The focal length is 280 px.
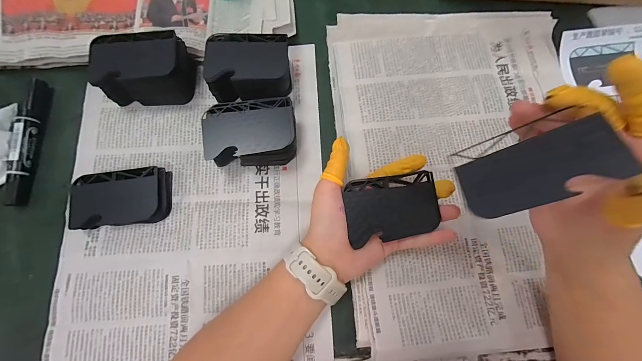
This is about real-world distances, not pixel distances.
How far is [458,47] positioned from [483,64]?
37 mm

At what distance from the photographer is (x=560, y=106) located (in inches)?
6.86

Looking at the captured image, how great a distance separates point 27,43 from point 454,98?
1.602 ft

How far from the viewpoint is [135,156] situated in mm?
314

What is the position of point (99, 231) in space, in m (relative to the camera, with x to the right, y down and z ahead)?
(-0.229, 0.052, 0.294)

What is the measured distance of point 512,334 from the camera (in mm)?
274

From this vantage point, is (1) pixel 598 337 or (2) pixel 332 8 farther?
(2) pixel 332 8

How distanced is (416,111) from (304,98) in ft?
0.43

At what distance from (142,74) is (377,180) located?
9.90 inches

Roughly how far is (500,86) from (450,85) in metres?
0.06

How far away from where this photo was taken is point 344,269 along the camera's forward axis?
9.67 inches

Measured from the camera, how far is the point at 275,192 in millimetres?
310

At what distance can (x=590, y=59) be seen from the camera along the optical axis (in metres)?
0.35

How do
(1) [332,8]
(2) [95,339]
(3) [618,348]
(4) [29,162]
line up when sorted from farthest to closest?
(1) [332,8] → (4) [29,162] → (2) [95,339] → (3) [618,348]

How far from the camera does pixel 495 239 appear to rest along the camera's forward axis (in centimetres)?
29.8

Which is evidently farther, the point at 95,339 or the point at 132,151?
the point at 132,151

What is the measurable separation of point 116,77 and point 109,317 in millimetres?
232

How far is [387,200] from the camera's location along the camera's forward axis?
0.26 meters

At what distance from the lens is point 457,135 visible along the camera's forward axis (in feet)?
1.07

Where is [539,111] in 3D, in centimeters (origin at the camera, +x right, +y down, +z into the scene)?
(13.9, -4.4, 18.1)

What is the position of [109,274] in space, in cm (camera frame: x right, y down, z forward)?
(-20.9, 9.3, 28.1)

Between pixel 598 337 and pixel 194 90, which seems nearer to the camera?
pixel 598 337

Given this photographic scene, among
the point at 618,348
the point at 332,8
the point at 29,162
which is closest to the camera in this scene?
the point at 618,348
